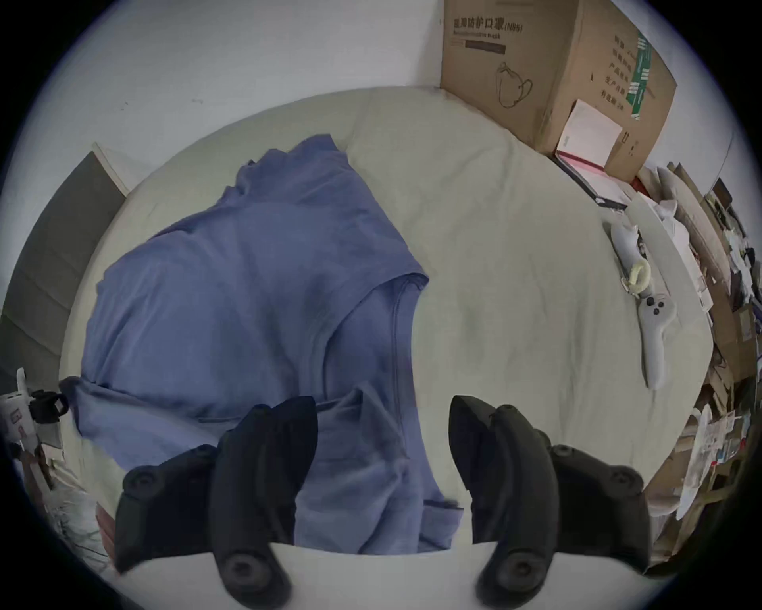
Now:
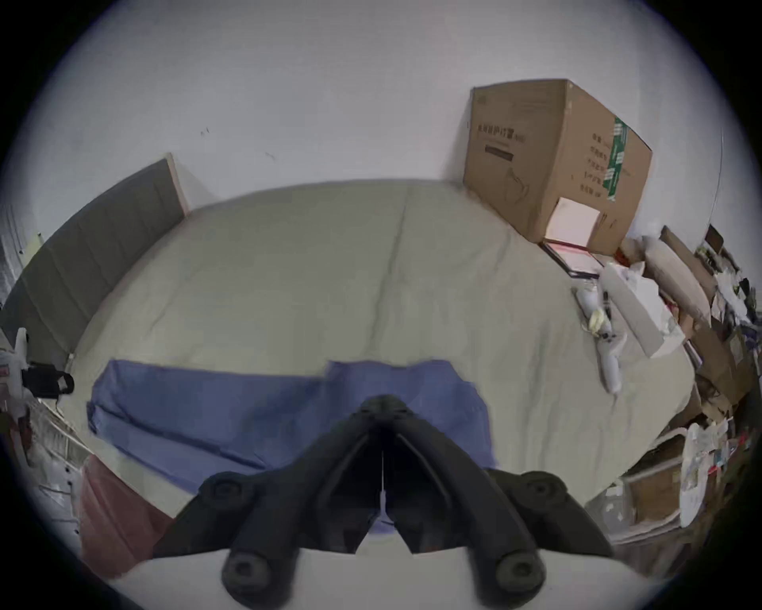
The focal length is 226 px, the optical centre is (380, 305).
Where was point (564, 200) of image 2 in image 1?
[582, 104]
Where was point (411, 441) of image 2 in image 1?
on the gripper
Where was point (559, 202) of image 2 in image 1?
[576, 106]
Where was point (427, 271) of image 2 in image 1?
[389, 197]
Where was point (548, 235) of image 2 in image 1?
[561, 145]
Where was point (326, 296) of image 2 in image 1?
[231, 269]
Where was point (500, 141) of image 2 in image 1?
[486, 34]
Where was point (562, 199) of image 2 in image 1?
[580, 102]
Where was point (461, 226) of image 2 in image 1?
[442, 130]
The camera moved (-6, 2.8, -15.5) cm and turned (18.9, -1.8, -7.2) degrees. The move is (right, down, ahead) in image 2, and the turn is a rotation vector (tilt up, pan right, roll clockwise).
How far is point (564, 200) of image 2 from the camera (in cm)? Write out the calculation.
Same point in image 1: (582, 104)
Lens distortion: too large to triangulate
Depth ~ 44.8 cm
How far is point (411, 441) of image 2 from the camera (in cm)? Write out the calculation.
Same point in image 1: it moves with the camera, so can't triangulate
Depth ~ 6.5 cm
